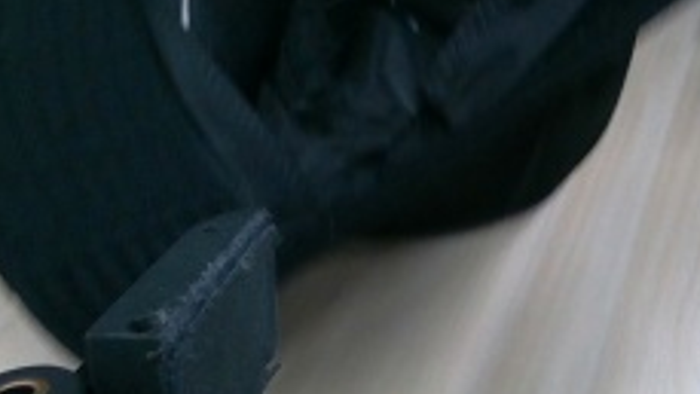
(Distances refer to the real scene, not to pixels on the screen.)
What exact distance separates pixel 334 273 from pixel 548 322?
0.074m

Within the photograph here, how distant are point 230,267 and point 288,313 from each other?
0.467ft

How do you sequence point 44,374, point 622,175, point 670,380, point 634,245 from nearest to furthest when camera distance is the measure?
point 44,374, point 670,380, point 634,245, point 622,175

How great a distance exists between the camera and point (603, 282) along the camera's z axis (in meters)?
0.216

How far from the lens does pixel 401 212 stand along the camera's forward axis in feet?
0.782

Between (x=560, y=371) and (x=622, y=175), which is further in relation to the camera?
(x=622, y=175)

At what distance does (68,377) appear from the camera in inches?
2.77

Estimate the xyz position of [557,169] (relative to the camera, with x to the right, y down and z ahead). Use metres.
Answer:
(0.078, -0.010, 0.242)

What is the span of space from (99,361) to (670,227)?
0.210 meters

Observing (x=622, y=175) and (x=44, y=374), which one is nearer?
(x=44, y=374)

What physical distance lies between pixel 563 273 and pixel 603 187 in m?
0.043

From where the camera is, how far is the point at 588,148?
0.250 meters

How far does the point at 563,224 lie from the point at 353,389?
3.75 inches

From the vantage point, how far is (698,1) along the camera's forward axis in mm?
306

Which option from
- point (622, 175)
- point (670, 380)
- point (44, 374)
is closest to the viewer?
point (44, 374)

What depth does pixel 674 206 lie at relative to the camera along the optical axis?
232mm

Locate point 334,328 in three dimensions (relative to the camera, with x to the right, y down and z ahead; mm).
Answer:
(-4, 43, 217)

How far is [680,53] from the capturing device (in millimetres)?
283

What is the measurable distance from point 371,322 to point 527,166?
0.259 ft

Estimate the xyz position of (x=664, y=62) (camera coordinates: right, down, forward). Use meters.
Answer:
(0.141, -0.060, 0.280)

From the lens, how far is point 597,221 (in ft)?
0.759

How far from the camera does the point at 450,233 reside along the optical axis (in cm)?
23.6
